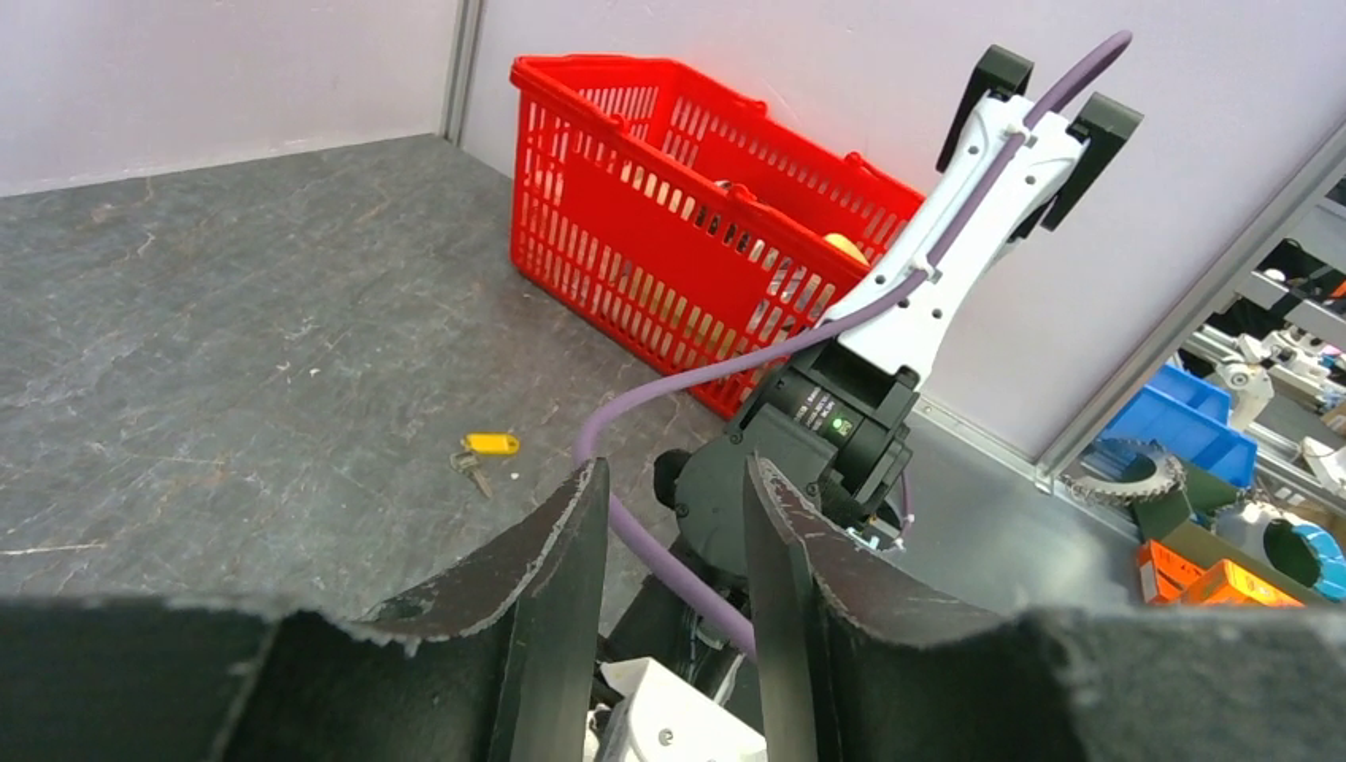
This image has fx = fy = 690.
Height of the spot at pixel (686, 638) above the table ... 18.3 centimetres
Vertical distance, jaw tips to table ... 34.9 centimetres
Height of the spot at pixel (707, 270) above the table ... 15.4 centimetres
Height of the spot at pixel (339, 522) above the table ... 0.0 centimetres
